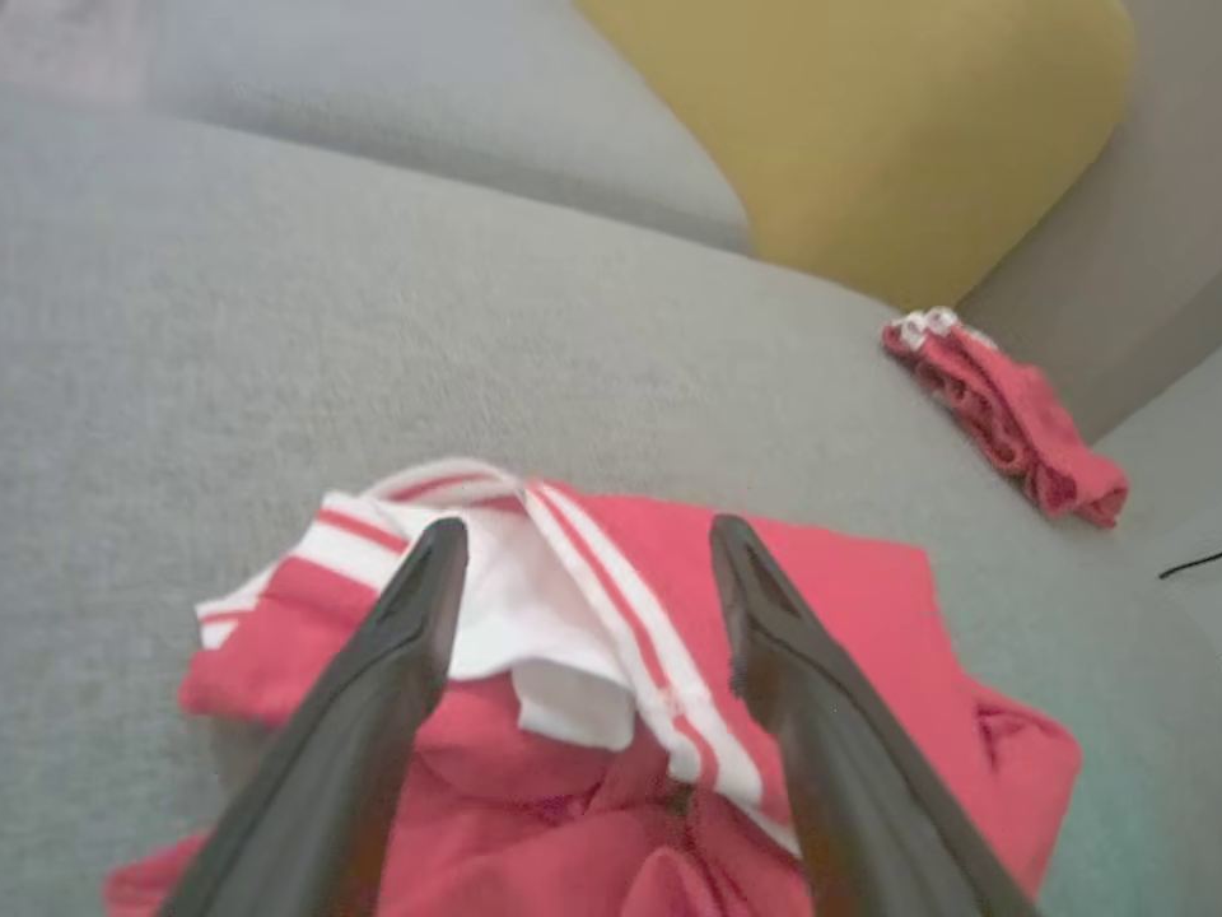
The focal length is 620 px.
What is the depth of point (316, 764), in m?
0.063
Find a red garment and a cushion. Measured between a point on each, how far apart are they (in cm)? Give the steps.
Red garment: pixel (994, 390), depth ≈ 38.5 cm
Cushion: pixel (474, 91), depth ≈ 51.3 cm
Offset across the image ≈ 44.2 cm
Depth offset = 51.3 − 38.5 = 12.8 cm
Distance = √(offset across the image² + depth offset²) = √(44.2² + 12.8²) = 46.0 cm
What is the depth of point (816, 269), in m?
0.704
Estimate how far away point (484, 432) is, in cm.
20.7
